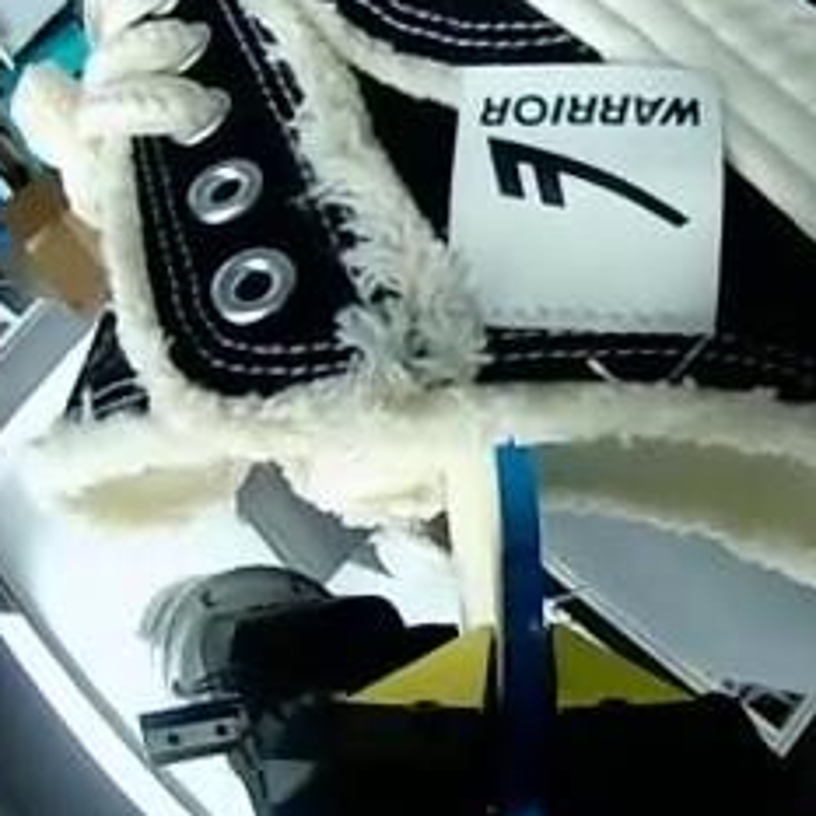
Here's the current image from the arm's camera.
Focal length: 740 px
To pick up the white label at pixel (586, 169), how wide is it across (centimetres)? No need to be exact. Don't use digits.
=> Three centimetres.
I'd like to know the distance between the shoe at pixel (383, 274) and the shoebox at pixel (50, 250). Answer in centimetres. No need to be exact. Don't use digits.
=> Two hundred two centimetres.
